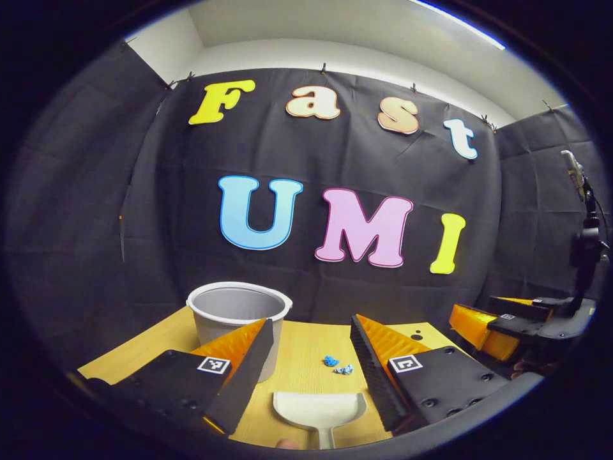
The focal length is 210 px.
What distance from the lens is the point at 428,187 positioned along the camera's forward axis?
69.2 cm

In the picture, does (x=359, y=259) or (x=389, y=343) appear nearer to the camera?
(x=389, y=343)

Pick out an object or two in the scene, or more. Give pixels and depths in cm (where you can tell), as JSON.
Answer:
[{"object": "white dustpan", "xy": [319, 409]}, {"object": "grey garbage bin", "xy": [238, 320], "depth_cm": 31.4}, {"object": "dark stand", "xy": [585, 236]}]

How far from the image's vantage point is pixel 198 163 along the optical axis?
682 mm

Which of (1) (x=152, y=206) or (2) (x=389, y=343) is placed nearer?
(2) (x=389, y=343)

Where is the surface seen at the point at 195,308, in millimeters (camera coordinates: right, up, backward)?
(-214, -170, -323)

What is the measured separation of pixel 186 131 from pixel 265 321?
909 mm

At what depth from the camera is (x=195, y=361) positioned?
0.063 meters

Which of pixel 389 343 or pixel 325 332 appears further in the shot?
pixel 325 332

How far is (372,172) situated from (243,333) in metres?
0.713

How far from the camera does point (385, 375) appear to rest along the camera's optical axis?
6.1cm

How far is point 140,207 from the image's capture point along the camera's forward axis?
2.113ft

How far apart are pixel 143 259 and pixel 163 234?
15.7 centimetres

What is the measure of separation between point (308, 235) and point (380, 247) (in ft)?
0.875

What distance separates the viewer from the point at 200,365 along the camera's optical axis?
6.2 cm

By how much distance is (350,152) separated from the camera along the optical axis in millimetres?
681

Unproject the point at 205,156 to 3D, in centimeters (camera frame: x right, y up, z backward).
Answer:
(-39.1, 32.8, -68.0)

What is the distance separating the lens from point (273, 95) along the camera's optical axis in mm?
674
